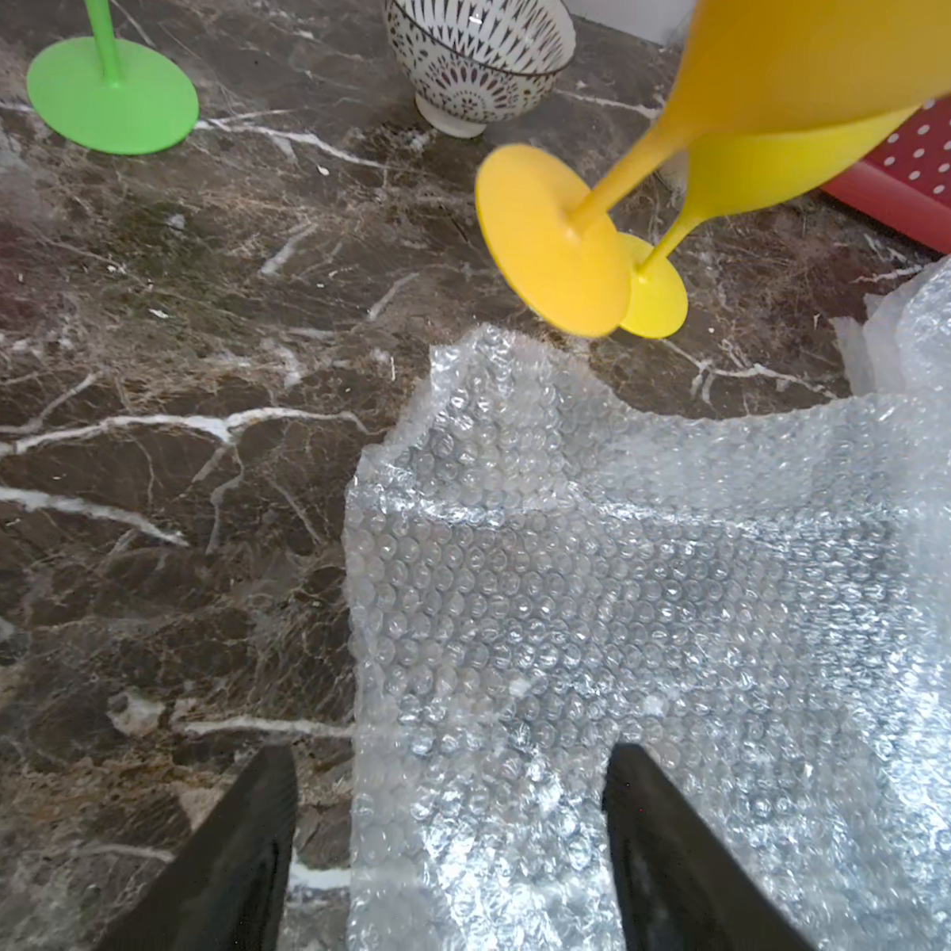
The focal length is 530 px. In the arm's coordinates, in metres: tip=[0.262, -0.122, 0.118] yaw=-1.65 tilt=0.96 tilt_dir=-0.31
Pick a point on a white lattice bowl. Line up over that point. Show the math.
White lattice bowl: pixel (473, 64)
Where the gripper would land: (353, 763)
Offset right in the picture ≈ 0.028 m
Offset up in the picture ≈ 0.289 m
Picture right, in the arm's axes = (cos(yaw), sin(yaw)) = (cos(-1.65), sin(-1.65)) = (-0.079, -0.997)
Picture up, in the arm's axes = (-sin(yaw), cos(yaw)) = (0.997, -0.079)
Move = offset right · picture right + offset up · picture up = 0.028 · (-0.079, -0.997) + 0.289 · (0.997, -0.079) = (0.286, -0.051) m
New position = tip + move = (0.262, -0.122) + (0.286, -0.051) = (0.548, -0.173) m
Distance to move = √(0.286² + (-0.051)²) = 0.291 m
Lined up already (within 0.02 m)? 0.291 ≥ 0.02, so no
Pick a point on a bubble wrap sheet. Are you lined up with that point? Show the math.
Bubble wrap sheet: pixel (880, 605)
Where the gripper would land: (353, 763)
Offset right in the picture ≈ 0.282 m
Offset up in the picture ≈ 0.069 m
Picture right, in the arm's axes = (cos(yaw), sin(yaw)) = (cos(-1.65), sin(-1.65)) = (-0.079, -0.997)
Picture up, in the arm's axes = (-sin(yaw), cos(yaw)) = (0.997, -0.079)
Move = offset right · picture right + offset up · picture up = 0.282 · (-0.079, -0.997) + 0.069 · (0.997, -0.079) = (0.047, -0.287) m
New position = tip + move = (0.262, -0.122) + (0.047, -0.287) = (0.309, -0.409) m
Distance to move = √(0.047² + (-0.287)²) = 0.291 m
Lined up (within 0.02 m)? 0.291 ≥ 0.02, so no
